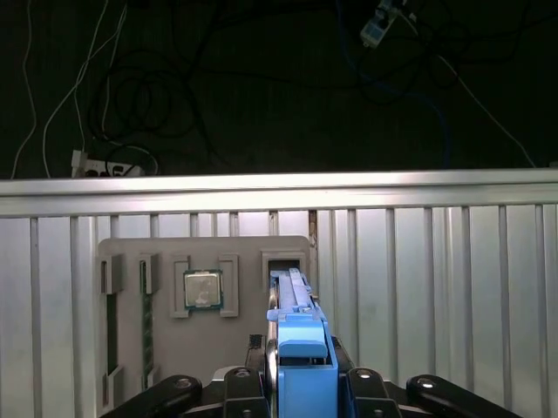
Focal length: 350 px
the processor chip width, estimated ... 3.5cm
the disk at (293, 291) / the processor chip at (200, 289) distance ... 16.1cm
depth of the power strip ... 114.7cm
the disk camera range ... 19.1cm
